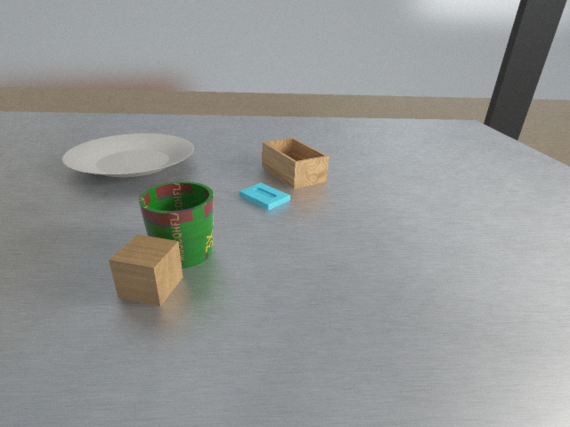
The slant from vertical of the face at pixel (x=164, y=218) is 2°.
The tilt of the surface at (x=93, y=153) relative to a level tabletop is 24°.
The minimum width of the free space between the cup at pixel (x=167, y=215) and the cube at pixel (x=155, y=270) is 7 mm.
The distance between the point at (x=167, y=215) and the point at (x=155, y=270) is 57 mm.
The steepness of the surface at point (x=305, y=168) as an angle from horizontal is 90°.
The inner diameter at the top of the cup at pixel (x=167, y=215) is 66 mm.
